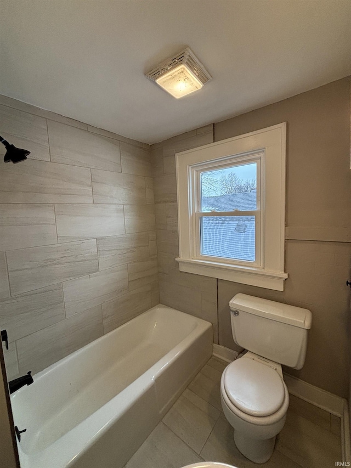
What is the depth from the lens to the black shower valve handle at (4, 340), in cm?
58.7
